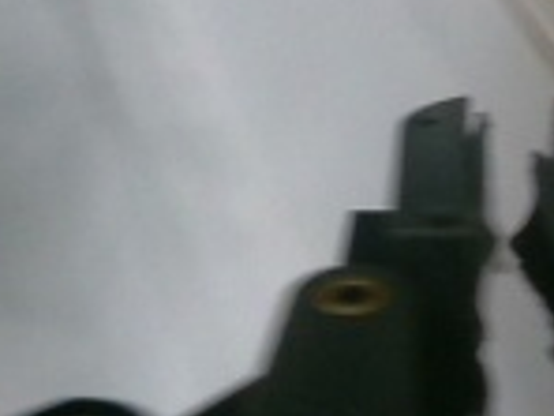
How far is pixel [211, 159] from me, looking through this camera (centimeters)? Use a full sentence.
The camera is separated from pixel [211, 159] by 27.8cm.
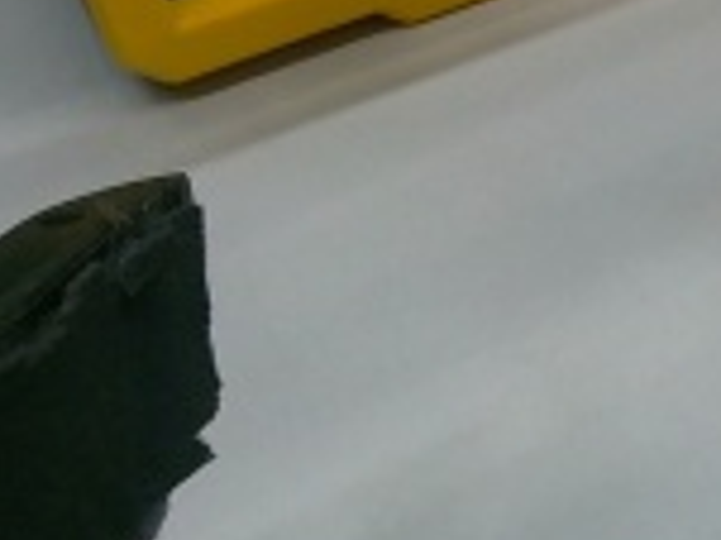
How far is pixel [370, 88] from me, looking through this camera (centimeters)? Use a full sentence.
The camera is separated from pixel [370, 88] by 28.7cm.
